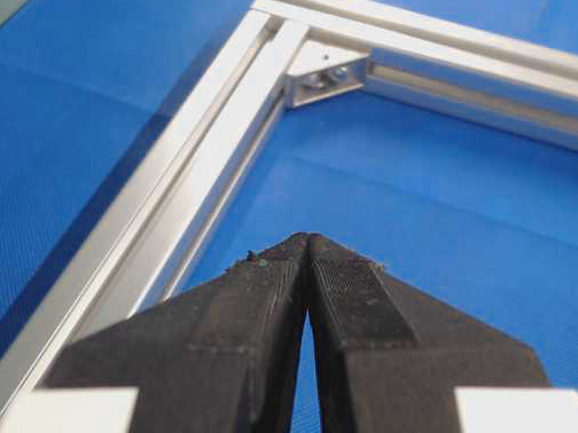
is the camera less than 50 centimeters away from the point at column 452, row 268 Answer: Yep.
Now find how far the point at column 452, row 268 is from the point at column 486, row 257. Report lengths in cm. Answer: 1.6
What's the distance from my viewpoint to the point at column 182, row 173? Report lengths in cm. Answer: 28.2
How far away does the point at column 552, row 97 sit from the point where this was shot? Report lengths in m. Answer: 0.311
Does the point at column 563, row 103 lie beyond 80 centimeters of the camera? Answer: Nope.
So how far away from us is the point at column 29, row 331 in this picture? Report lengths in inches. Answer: 9.0
